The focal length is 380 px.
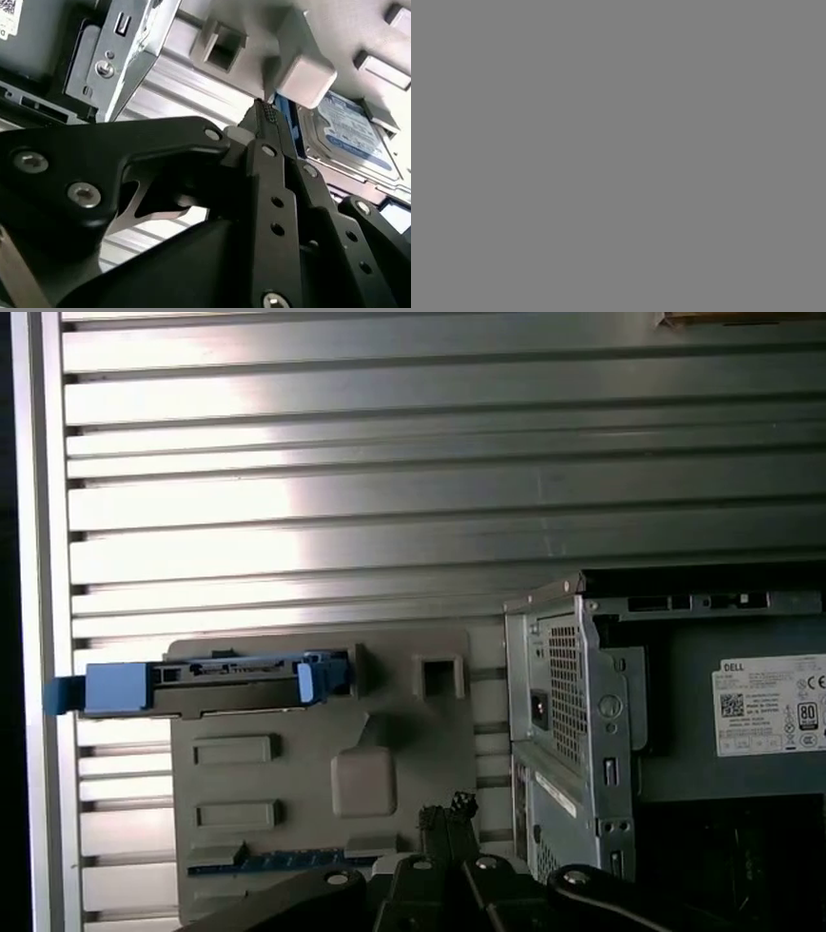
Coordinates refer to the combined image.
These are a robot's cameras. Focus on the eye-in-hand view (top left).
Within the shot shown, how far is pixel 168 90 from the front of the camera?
0.39 meters

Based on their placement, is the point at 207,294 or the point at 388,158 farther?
the point at 388,158

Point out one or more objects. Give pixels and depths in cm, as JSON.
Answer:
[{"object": "disk", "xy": [353, 137], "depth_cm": 28.5}]

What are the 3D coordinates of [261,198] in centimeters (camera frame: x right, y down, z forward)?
(1.4, 1.1, 9.1)

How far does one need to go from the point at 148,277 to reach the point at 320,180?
0.230 feet

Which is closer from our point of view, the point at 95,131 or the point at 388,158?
the point at 95,131

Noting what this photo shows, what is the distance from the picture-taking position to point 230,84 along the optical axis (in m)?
0.38

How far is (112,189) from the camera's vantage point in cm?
7.9

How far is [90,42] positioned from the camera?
7.64 inches

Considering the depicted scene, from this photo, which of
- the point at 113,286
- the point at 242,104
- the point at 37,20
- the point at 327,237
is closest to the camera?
the point at 113,286

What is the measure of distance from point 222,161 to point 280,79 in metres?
0.13

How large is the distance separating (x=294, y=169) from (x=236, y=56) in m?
0.22

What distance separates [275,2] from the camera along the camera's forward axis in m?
0.32

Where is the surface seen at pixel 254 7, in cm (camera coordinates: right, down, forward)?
(4.4, -13.0, 32.9)

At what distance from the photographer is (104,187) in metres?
0.08

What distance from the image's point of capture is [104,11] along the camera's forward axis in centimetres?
19.5

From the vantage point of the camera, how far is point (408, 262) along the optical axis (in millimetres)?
95

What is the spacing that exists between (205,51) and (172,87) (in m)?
0.08
